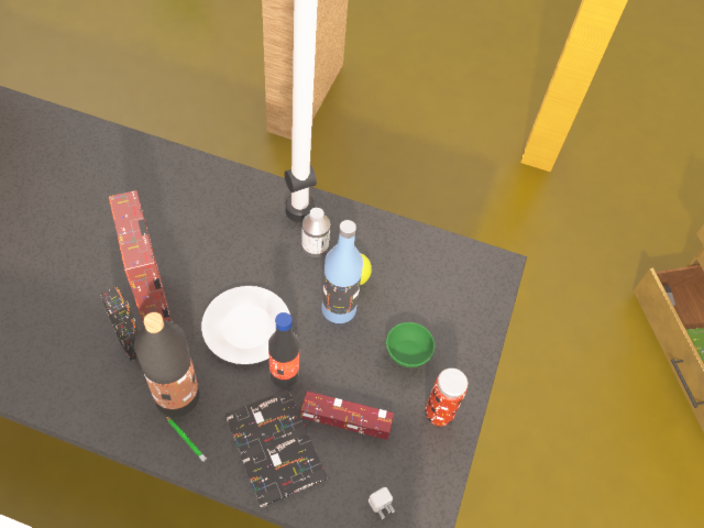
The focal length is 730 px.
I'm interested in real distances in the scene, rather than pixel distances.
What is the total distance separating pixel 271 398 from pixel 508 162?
1.647m

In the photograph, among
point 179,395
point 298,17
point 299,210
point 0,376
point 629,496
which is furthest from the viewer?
point 629,496

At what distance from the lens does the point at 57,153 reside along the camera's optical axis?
5.863ft

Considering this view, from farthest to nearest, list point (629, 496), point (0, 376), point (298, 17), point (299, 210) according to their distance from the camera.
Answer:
1. point (629, 496)
2. point (299, 210)
3. point (0, 376)
4. point (298, 17)

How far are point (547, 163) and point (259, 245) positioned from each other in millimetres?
1446

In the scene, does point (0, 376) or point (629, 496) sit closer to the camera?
point (0, 376)

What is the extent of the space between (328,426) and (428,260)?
46.7 cm

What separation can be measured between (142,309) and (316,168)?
138.1 cm

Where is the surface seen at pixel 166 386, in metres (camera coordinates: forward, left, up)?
(1.317, 0.335, -0.222)

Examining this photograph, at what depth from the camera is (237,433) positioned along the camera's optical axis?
1.415 meters

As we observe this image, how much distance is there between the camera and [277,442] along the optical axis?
1.411 metres

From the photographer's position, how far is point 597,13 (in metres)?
2.184

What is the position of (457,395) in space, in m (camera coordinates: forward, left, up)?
(1.339, -0.193, -0.242)

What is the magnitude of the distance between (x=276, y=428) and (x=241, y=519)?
0.676m

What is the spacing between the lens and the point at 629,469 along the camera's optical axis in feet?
6.979

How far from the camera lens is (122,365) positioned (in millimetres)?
1489

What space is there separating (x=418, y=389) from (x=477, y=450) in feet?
2.365

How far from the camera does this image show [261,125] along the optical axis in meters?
2.781

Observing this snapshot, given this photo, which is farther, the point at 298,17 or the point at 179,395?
the point at 179,395

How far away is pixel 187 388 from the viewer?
1366mm

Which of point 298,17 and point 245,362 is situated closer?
point 298,17

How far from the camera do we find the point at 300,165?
156.9cm

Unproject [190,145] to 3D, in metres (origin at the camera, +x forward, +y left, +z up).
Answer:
(2.700, 0.598, 0.439)
